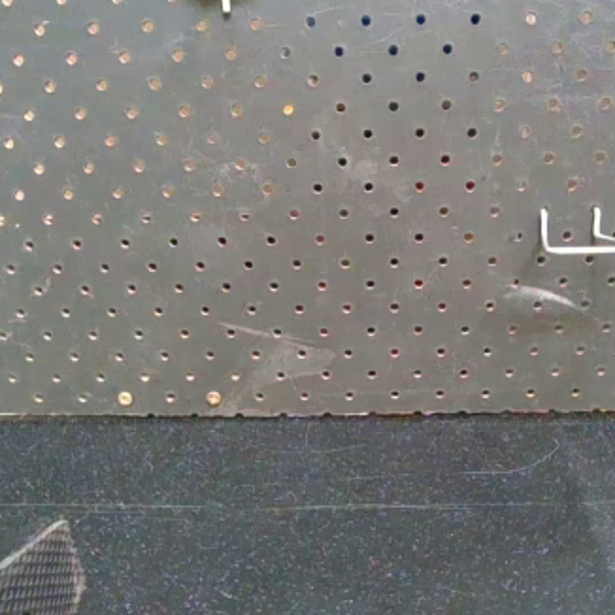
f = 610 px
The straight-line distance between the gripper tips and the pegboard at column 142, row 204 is 11 in.
